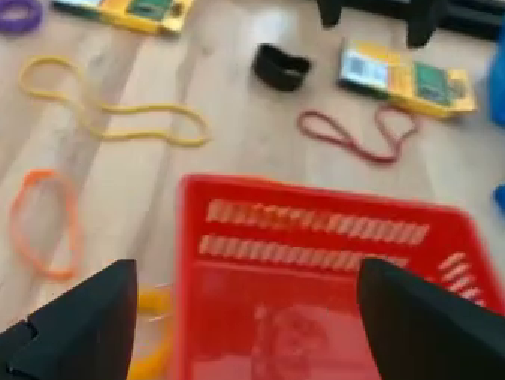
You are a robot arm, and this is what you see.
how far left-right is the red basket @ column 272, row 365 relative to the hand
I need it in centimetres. Best guess: 2.5 centimetres to the right.
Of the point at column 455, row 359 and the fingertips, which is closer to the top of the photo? The fingertips are closer to the top edge than the point at column 455, row 359.
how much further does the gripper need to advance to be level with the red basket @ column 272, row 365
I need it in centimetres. The red basket @ column 272, row 365 is 9.7 centimetres ahead.
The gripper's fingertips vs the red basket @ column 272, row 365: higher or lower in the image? The gripper's fingertips are higher in the image.
